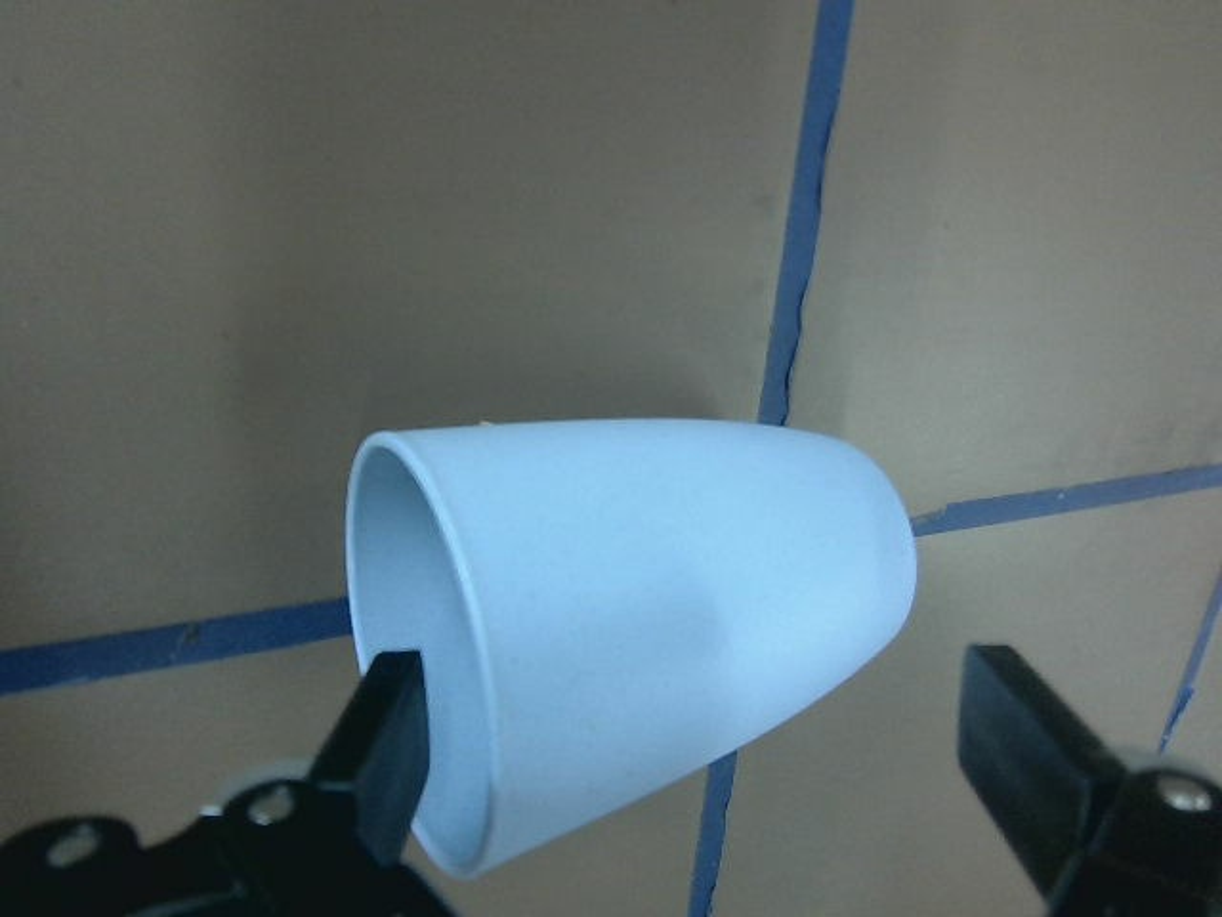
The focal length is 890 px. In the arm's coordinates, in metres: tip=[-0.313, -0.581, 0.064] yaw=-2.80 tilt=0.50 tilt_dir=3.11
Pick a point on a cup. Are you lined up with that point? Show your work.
Cup: at (625, 597)
Going straight down, the gripper lands at: (690, 672)
Gap right in the picture ≈ -0.014 m
Gap up in the picture ≈ 0.022 m
Picture right, in the arm's axes = (cos(yaw), sin(yaw)) = (cos(-2.80), sin(-2.80)) = (-0.942, -0.335)
Picture up, in the arm's axes = (-sin(yaw), cos(yaw)) = (0.335, -0.942)
Move = gap right × picture right + gap up × picture up = -0.014 × (-0.942, -0.335) + 0.022 × (0.335, -0.942) = (0.021, -0.016) m
Goal = tip + move = (-0.313, -0.581) + (0.021, -0.016) = (-0.292, -0.597) m
Length of the move = √(0.021² + (-0.016)²) = 0.026 m
Lined up (within 0.02 m)? 0.026 ≥ 0.02, so no
